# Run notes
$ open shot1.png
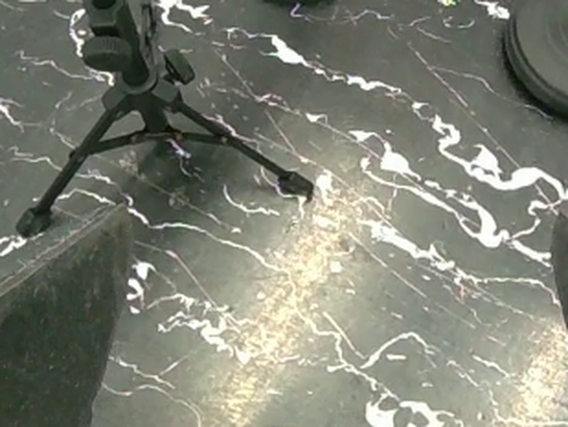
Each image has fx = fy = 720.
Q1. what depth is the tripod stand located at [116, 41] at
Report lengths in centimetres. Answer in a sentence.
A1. In camera coordinates, the tripod stand located at [116, 41] has a depth of 32.5 cm.

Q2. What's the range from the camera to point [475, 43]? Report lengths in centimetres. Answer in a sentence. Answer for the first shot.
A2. Measured from the camera, point [475, 43] is 50.0 cm away.

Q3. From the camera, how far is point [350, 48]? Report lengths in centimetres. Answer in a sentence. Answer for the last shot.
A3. Relative to the camera, point [350, 48] sits at a depth of 50.0 cm.

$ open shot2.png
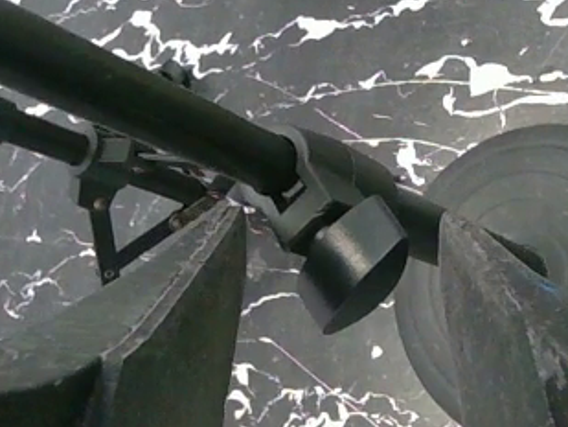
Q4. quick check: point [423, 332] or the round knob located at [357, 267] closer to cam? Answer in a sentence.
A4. Measured from the camera, the closer of point [423, 332] and the round knob located at [357, 267] is the round knob located at [357, 267].

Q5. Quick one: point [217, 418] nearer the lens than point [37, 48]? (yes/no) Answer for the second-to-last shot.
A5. yes

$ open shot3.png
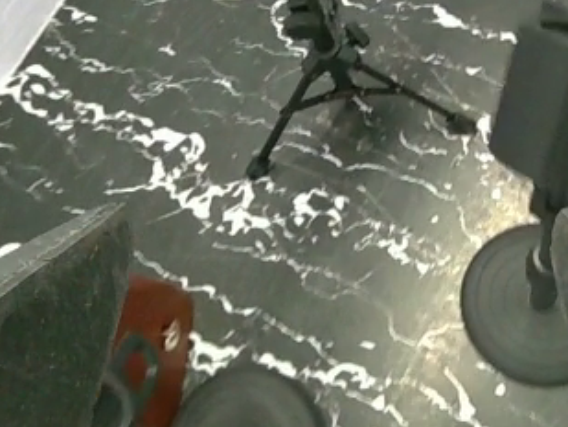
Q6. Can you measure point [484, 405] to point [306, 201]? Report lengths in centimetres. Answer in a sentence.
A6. As the crow flies, point [484, 405] to point [306, 201] is 19.7 cm.

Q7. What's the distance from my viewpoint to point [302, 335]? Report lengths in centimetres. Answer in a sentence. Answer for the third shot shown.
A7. The camera sees point [302, 335] at a depth of 53.7 cm.

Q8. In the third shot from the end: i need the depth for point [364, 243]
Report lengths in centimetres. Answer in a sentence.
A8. The distance from the camera to point [364, 243] is 45.9 cm.

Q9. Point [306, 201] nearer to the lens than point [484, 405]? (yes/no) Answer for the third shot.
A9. no

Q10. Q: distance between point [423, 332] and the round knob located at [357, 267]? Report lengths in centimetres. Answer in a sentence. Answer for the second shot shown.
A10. The direct distance between point [423, 332] and the round knob located at [357, 267] works out to 14.7 cm.

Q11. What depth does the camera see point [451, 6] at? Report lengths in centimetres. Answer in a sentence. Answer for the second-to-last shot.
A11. Point [451, 6] sits 31.6 cm from the camera.

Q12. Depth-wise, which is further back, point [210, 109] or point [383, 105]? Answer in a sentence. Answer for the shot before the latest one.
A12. Out of point [210, 109] and point [383, 105], the one further from the camera is point [383, 105].

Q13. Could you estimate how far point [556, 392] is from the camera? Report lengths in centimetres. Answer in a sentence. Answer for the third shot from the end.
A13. Point [556, 392] has a depth from the camera of 43.0 cm.

